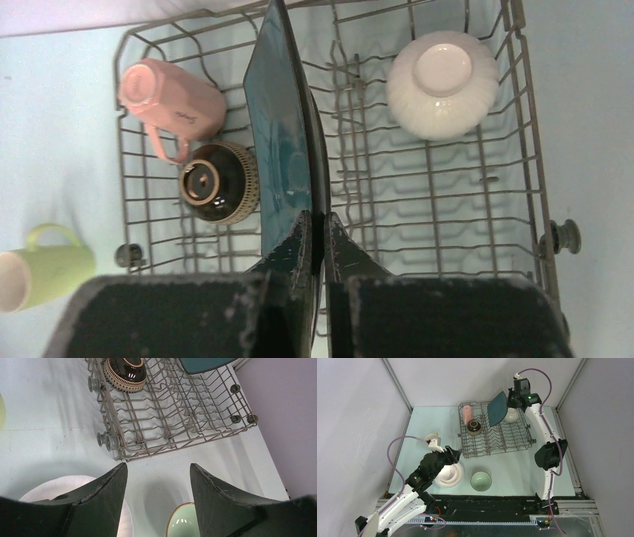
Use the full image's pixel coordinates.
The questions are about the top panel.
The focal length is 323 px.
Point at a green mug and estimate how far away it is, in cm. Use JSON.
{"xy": [45, 264], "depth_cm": 43.3}
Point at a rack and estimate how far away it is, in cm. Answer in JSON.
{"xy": [448, 198], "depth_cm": 37.1}
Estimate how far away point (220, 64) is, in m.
0.46
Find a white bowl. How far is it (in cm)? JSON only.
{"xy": [443, 82], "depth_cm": 31.0}
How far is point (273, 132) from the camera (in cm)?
17.9
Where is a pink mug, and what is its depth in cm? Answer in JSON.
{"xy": [172, 97], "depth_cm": 35.9}
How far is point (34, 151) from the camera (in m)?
0.55
